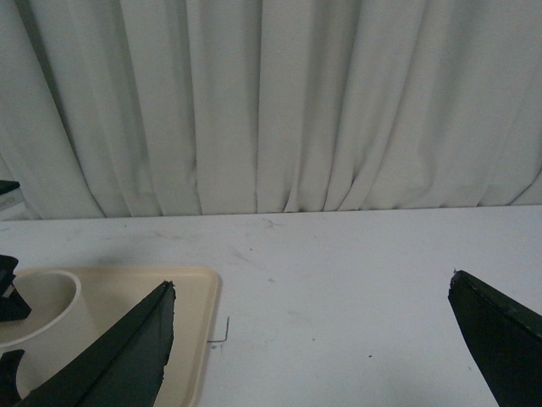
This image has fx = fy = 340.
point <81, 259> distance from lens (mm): 514
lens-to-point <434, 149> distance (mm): 547
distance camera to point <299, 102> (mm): 470
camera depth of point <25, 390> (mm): 269
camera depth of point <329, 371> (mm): 351
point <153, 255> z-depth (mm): 519
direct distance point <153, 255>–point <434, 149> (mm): 478
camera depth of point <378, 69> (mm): 453
